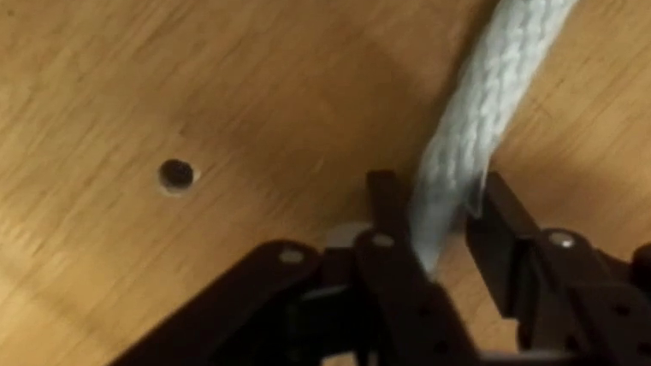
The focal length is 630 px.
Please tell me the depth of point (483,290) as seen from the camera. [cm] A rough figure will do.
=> about 18 cm
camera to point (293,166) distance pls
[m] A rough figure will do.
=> about 0.17 m
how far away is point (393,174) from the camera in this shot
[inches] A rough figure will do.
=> about 6 in
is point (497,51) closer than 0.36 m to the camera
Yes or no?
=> yes
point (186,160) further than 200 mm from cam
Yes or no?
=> no
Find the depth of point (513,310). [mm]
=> about 140 mm
